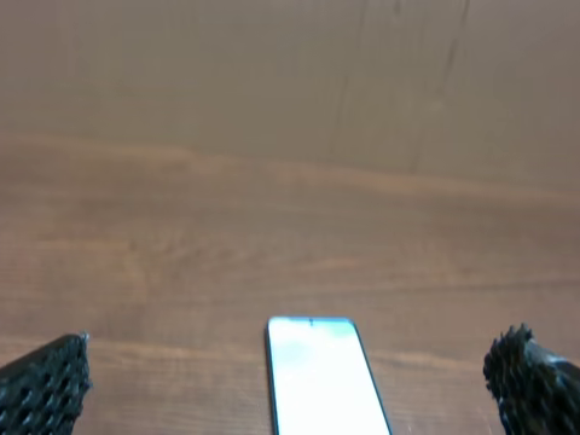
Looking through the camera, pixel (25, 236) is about fifteen inches away.
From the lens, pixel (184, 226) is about seventeen inches away.
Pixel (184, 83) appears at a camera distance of twenty-two inches.
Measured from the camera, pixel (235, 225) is seventeen inches away.
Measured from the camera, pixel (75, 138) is twenty-two inches away.
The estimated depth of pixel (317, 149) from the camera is twenty-five inches.
